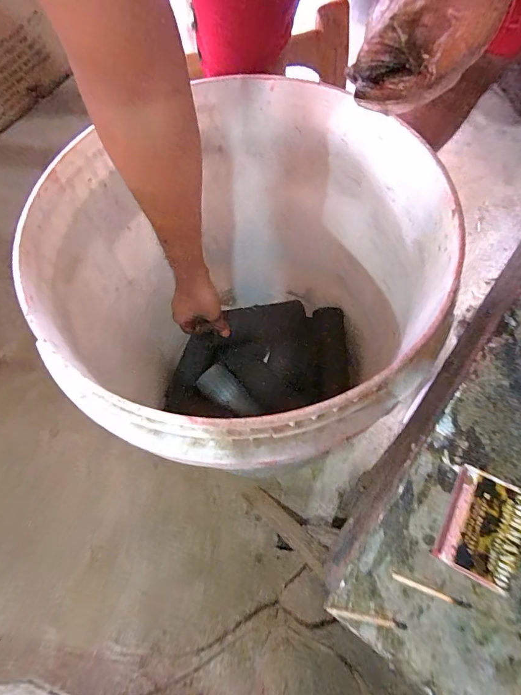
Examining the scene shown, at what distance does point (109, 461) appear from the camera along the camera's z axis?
26.66 inches

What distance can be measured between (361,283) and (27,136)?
1.06 metres

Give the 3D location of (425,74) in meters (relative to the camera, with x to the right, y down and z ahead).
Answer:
(0.114, -0.189, 0.264)

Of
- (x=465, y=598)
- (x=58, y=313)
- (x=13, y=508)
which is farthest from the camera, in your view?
(x=13, y=508)

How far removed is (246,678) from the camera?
49.4cm

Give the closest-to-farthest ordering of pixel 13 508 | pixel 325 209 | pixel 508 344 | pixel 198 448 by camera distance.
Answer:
pixel 508 344 < pixel 198 448 < pixel 325 209 < pixel 13 508

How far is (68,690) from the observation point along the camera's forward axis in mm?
501

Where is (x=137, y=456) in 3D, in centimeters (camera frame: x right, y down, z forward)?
(-22.2, 19.7, 69.0)

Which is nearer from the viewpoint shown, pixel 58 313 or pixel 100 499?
pixel 58 313

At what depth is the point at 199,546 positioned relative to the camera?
613 millimetres

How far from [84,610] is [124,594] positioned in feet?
0.19

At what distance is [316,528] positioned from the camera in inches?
22.92

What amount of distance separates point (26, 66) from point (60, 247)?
100.0cm

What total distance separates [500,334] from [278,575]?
1.687ft

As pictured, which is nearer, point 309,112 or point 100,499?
point 309,112

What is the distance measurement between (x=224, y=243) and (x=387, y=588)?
542mm

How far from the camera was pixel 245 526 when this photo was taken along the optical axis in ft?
2.10

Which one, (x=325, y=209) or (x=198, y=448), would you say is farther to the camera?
(x=325, y=209)

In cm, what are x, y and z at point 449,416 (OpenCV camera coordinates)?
(11.8, 4.3, 23.7)

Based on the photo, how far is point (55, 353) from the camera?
0.932 feet

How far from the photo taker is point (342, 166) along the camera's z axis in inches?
18.13

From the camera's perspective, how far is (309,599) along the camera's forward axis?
0.51 metres

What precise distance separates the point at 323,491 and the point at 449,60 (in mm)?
644
